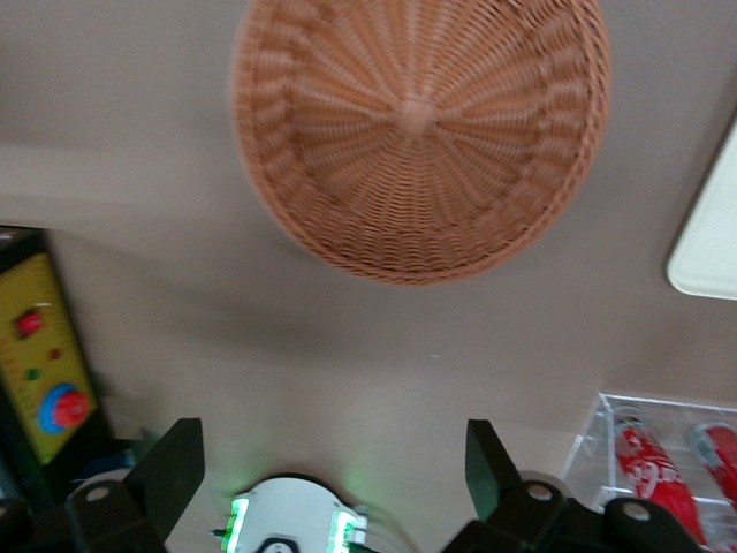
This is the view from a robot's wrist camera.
Between the spot at <640, 530> and the spot at <313, 93>, the one that lies farther from the camera is the spot at <313, 93>.
Relative to the camera, the spot at <92, 440> sits at a depth of 0.59 metres.
Between the spot at <463, 416> and the spot at <255, 43>, the one more in the foreground is the spot at <255, 43>.
In this image, the depth of the spot at <325, 319> is roughly 0.52 metres.
The spot at <143, 210> appears at a camera distance of 0.47 metres.
